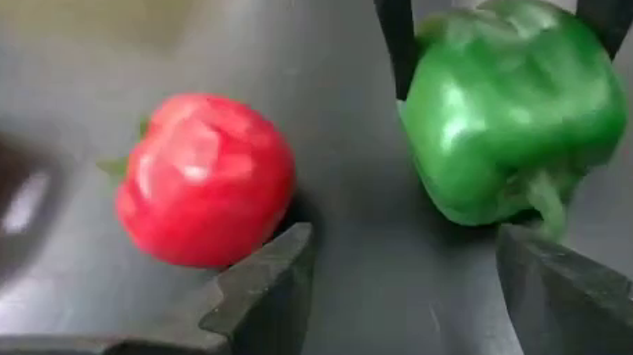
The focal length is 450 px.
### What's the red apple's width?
Close to 6.0 centimeters.

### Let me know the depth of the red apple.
It's roughly 15.5 centimeters from the lens.

